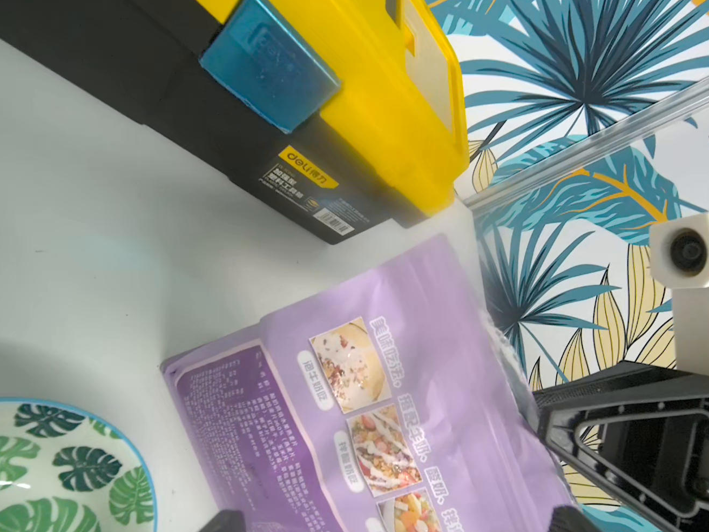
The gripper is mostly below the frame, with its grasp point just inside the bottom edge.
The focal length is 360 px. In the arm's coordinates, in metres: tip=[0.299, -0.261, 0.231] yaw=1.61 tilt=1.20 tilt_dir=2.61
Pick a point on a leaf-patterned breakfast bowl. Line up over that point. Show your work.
Leaf-patterned breakfast bowl: at (16, 497)
Spot straight below the gripper: (130, 508)
Offset right in the image ≈ -0.038 m
Offset up in the image ≈ 0.005 m
Image right, in the arm's axes = (cos(yaw), sin(yaw)) = (cos(1.61), sin(1.61)) = (-0.039, 0.999)
Image up, in the arm's axes = (-sin(yaw), cos(yaw)) = (-0.999, -0.039)
Move = offset right × image right + offset up × image up = -0.038 × (-0.039, 0.999) + 0.005 × (-0.999, -0.039) = (-0.004, -0.038) m
New position = tip + move = (0.299, -0.261) + (-0.004, -0.038) = (0.295, -0.299) m
Length of the move = √((-0.004)² + (-0.038)²) = 0.038 m
Lined up to begin with (within 0.02 m)? 0.038 ≥ 0.02, so no
